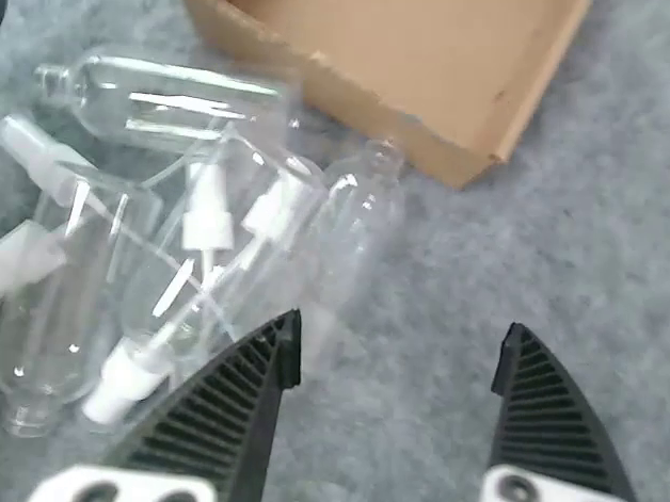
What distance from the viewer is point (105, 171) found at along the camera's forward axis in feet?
0.792

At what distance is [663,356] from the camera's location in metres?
0.238

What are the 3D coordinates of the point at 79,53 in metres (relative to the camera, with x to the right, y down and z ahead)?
(-0.131, -0.101, 0.251)

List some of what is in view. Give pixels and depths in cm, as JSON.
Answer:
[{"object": "counter", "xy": [594, 209], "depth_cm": 25.0}, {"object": "cardboard box", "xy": [424, 59], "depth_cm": 26.1}]

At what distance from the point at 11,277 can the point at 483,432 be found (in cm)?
23.1

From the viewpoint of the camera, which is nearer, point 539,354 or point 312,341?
point 539,354

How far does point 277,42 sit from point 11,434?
0.698 ft

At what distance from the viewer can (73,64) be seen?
0.247m

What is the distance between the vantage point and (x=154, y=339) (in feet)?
0.719

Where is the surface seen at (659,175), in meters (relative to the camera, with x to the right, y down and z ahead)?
(0.175, -0.041, 0.255)

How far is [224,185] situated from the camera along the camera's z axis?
0.226 meters

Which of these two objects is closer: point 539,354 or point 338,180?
point 539,354

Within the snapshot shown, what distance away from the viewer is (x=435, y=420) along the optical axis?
0.762 ft

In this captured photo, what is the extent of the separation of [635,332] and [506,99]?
134 millimetres

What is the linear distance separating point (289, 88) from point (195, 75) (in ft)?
0.148

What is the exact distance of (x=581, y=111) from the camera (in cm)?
25.9

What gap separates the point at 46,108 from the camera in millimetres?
243
